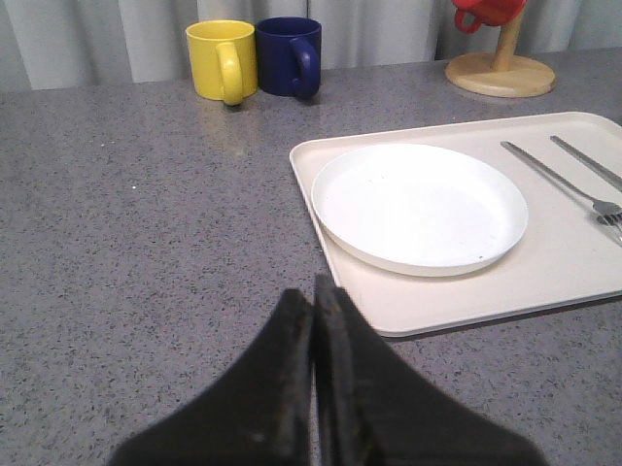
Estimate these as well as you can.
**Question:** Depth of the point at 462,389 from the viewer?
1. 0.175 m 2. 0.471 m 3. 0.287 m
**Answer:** 3.

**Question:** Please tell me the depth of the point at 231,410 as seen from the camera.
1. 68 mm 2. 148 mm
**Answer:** 1.

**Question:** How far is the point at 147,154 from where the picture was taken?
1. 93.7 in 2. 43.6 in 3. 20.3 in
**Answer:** 3.

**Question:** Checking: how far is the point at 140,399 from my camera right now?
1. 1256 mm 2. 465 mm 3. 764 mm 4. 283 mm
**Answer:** 4.

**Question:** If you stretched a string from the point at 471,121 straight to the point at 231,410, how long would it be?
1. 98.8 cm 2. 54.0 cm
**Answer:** 2.

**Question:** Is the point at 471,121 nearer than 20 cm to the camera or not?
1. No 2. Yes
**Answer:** 1.

